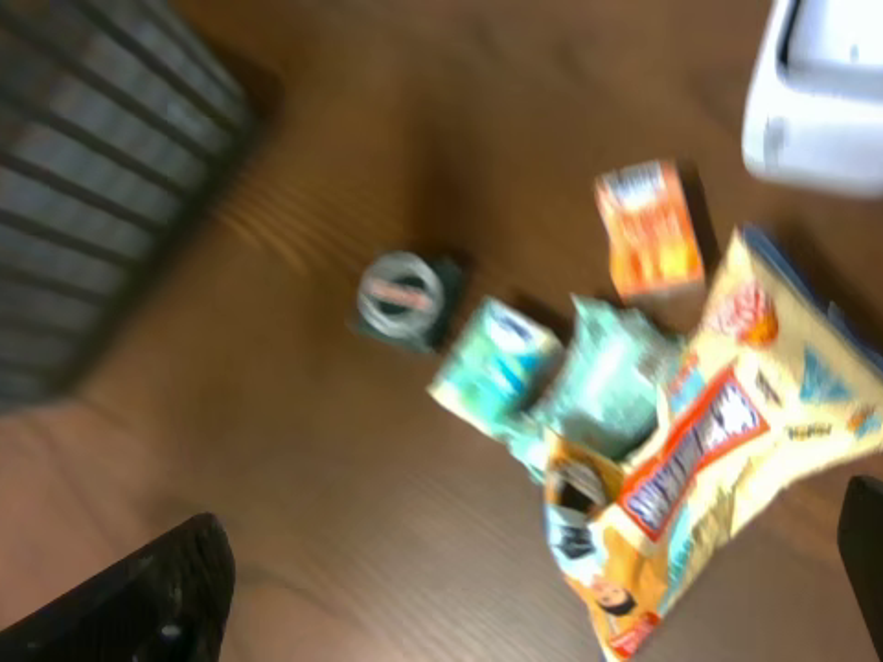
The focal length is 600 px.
closest to fingertips between the packet at 506,348 and the snack bag at 784,403: the snack bag
